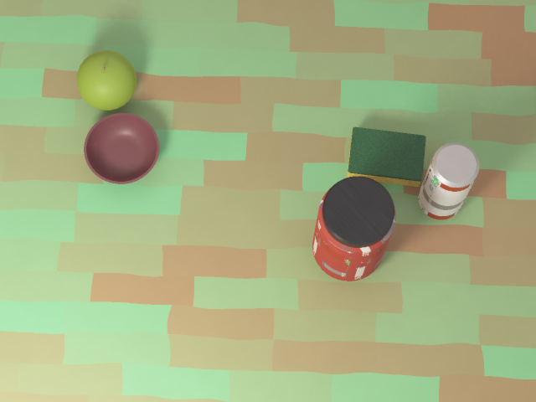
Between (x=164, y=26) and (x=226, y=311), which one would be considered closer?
(x=226, y=311)

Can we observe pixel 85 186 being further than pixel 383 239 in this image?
Yes

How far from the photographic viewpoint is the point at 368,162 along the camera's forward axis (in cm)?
164.1

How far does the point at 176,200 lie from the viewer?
1650mm

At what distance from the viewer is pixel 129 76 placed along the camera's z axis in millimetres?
1639

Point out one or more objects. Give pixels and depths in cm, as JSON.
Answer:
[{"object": "bowl", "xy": [121, 148], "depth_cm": 166.4}, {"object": "jar", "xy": [353, 228], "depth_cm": 148.4}]

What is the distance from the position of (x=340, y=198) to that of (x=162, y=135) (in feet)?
0.937

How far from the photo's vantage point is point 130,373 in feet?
5.204

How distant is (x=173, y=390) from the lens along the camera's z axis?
5.187 ft

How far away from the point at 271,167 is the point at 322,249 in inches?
6.29

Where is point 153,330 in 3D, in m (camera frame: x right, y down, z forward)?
(-0.133, 0.151, 1.602)

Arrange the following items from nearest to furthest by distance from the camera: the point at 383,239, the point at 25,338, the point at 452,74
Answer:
the point at 383,239, the point at 25,338, the point at 452,74

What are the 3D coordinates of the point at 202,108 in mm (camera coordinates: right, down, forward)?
(-81, -114, 1686)

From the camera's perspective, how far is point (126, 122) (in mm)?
1661

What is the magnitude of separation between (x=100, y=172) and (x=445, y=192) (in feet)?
1.352

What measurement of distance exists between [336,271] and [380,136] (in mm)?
179

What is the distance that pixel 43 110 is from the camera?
168.1cm

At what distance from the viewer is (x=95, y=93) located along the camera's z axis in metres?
1.630
